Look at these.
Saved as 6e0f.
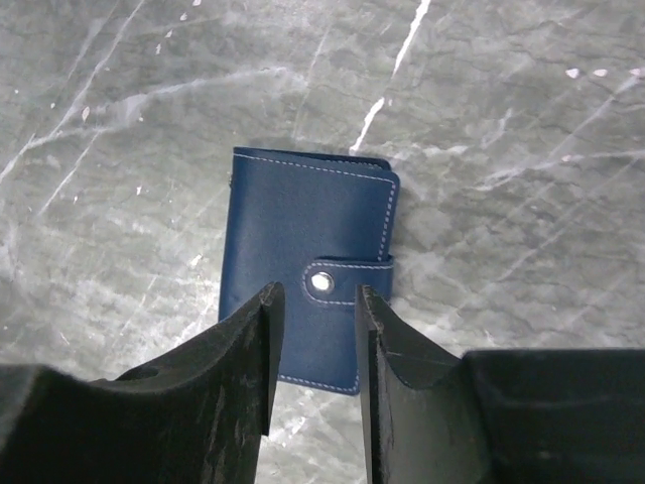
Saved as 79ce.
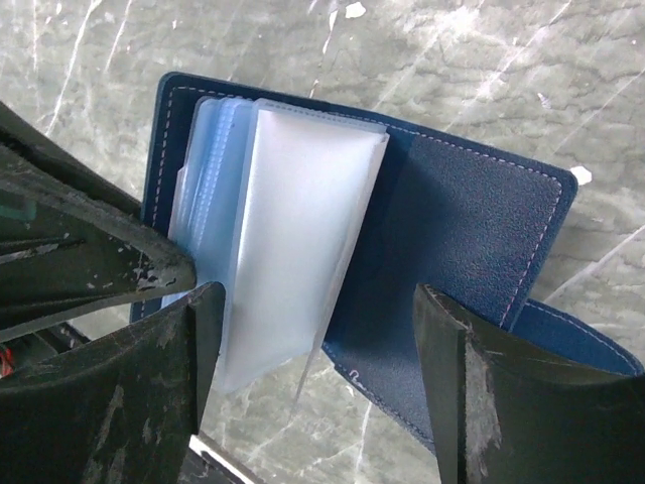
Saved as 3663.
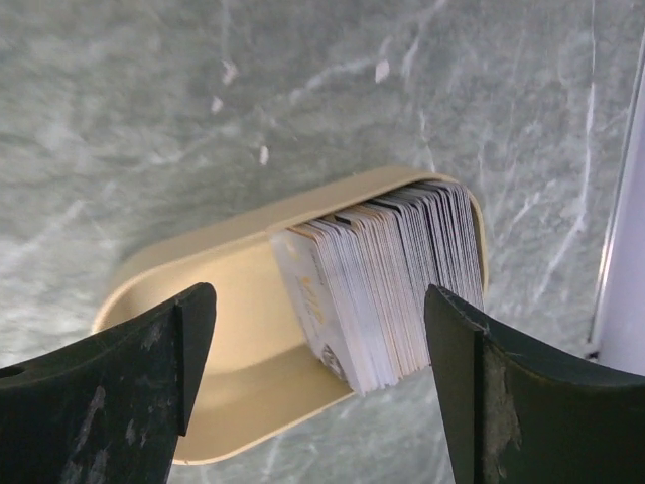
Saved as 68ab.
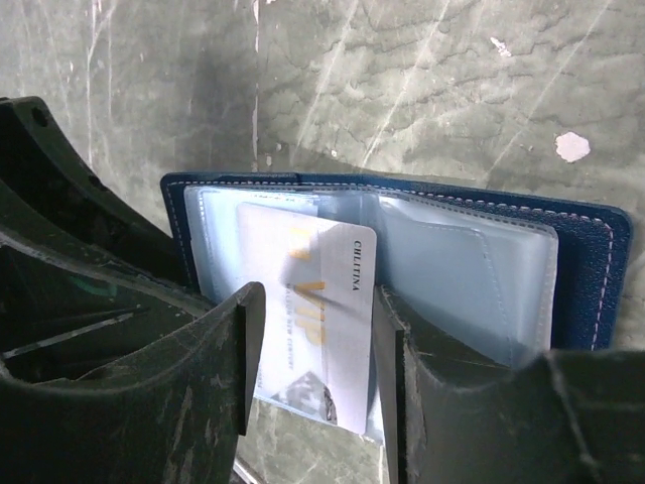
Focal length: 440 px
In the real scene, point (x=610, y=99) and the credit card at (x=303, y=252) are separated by 9.6 centimeters, point to point.
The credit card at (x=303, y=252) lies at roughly 15.0 centimeters from the camera.
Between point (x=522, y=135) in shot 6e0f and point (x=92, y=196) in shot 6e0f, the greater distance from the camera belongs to point (x=92, y=196) in shot 6e0f.
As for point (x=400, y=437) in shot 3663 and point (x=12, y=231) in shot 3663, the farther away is point (x=400, y=437) in shot 3663.
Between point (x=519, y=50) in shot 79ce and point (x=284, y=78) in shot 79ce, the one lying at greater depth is point (x=284, y=78) in shot 79ce.
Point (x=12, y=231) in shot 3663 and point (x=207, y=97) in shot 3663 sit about 10.1 centimeters from each other.
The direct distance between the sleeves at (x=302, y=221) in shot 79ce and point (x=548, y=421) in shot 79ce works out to 9.4 centimeters.
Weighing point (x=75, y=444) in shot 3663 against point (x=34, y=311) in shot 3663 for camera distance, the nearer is point (x=75, y=444) in shot 3663.
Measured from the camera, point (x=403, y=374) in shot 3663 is 21.1 centimeters away.
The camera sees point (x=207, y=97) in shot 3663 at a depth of 19.9 centimeters.
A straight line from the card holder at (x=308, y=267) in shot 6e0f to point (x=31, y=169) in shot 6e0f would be 16.6 centimeters long.
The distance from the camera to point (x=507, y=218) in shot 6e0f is 19.2 centimeters.
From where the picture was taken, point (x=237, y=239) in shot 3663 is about 20.1 centimeters away.
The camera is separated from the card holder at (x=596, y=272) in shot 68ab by 10.0 centimeters.
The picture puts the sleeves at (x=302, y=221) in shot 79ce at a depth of 13.6 centimeters.
